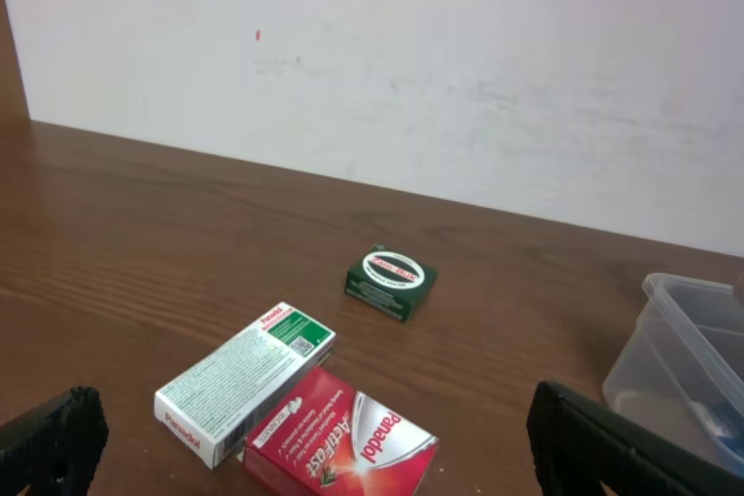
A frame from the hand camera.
### Estimate how much forward motion is left before the fingertips draw even with the dark green box at pixel 390,281. Give it in centimeters.
26.2

### Would you say the dark green box at pixel 390,281 is left or right of the gripper?
right

